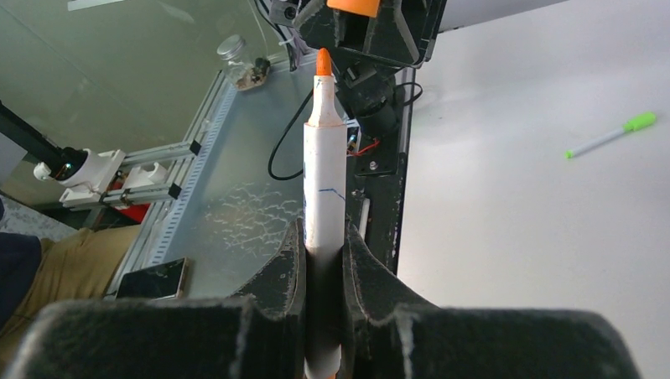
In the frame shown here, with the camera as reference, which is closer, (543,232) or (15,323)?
(543,232)

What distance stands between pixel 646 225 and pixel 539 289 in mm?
134

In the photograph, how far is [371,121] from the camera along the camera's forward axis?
58.5 centimetres

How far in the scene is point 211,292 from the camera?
60.0 cm

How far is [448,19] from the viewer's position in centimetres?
76.4

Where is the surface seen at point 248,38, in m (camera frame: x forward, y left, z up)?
(0.973, 0.235, 0.411)

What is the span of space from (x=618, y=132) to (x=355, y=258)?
1.671 feet

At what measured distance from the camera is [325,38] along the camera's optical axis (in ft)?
0.543

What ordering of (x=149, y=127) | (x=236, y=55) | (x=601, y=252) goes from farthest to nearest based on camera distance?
(x=149, y=127), (x=236, y=55), (x=601, y=252)

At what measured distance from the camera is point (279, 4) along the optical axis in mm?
171

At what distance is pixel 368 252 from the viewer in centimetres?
10.8

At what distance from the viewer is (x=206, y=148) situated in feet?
2.781

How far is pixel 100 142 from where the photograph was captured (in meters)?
1.829

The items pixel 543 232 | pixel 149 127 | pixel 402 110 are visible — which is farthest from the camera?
pixel 149 127

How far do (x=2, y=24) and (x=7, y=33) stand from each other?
0.131 ft

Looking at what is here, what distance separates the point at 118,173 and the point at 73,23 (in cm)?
78.1

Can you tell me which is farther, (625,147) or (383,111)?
(383,111)

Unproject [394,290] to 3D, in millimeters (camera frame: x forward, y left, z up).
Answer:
(82, -13, -23)

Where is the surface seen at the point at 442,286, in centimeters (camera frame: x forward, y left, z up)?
(45.1, -13.3, -12.0)

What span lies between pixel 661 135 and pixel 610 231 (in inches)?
5.74

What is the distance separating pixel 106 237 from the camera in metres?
0.907

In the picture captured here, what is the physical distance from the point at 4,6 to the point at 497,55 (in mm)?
1657
